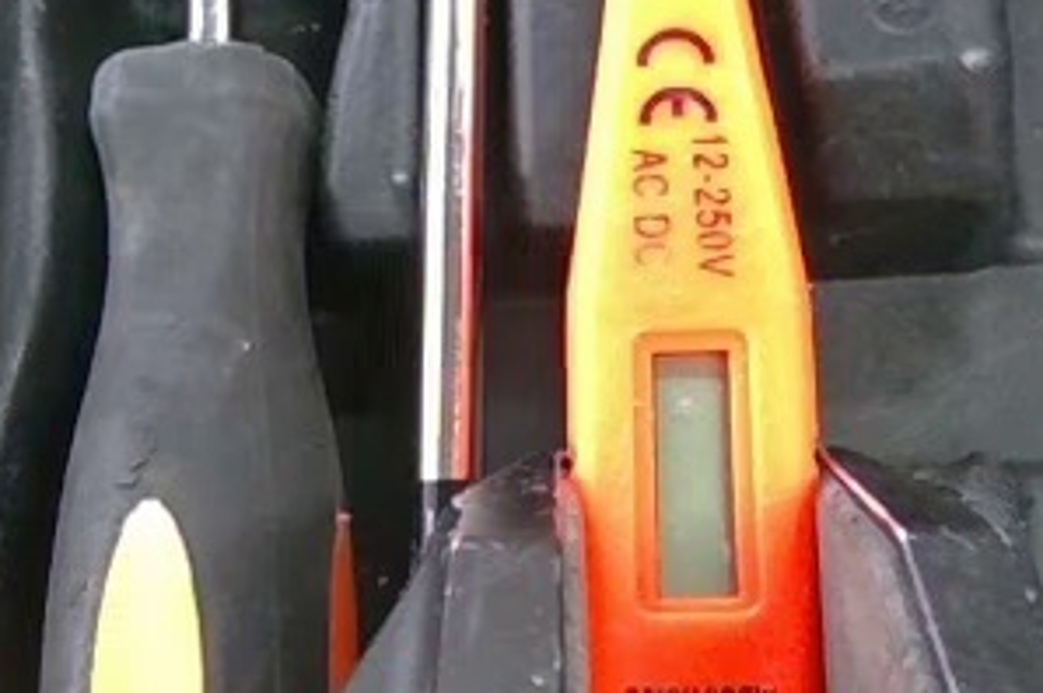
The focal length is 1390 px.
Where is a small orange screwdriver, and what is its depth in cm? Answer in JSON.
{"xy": [684, 463], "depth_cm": 9.4}
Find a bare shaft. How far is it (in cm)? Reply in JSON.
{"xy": [456, 43], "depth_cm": 11.5}
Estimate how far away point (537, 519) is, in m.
0.088
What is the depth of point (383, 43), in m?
0.117
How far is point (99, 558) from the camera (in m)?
0.102
